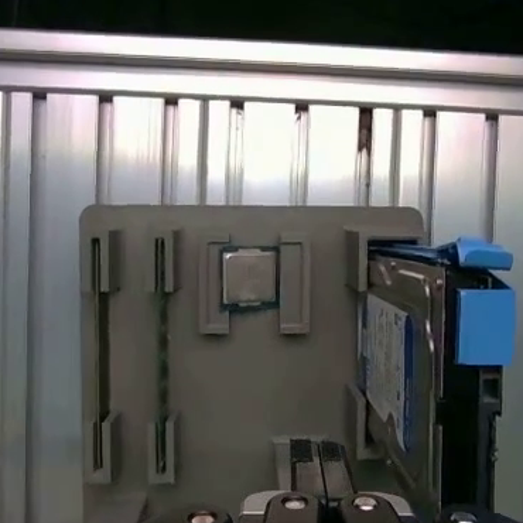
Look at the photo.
<question>the small square silver processor chip how wide</question>
<answer>1.3 in</answer>
